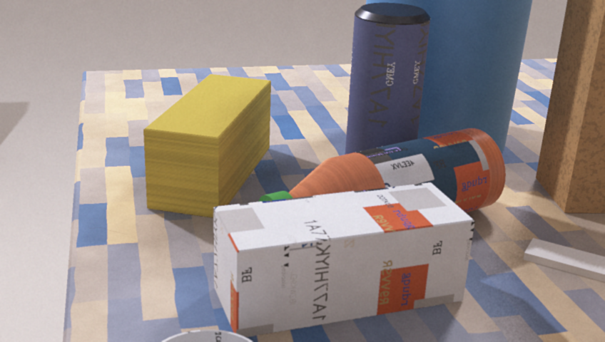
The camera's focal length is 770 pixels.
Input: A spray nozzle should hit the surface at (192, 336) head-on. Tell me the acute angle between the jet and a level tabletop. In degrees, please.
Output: 9°
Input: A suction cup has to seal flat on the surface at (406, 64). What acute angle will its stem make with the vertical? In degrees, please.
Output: 90°
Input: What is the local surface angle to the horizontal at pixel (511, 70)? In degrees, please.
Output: 88°
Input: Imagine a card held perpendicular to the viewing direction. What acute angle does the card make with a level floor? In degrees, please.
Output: 66°
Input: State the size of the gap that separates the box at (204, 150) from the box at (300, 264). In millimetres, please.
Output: 84 mm
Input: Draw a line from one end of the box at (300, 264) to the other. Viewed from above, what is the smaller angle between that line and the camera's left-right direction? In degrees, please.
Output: 19°
